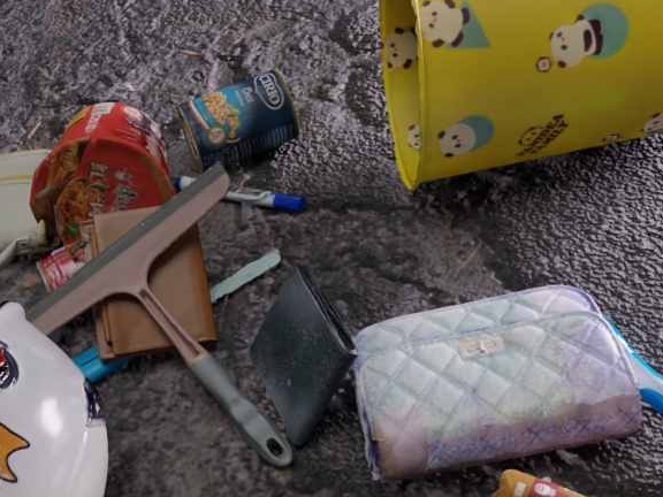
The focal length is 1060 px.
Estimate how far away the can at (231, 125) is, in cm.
108.8
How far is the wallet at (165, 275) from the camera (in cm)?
93.0
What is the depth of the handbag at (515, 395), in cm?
78.7
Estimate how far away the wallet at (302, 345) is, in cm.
84.6
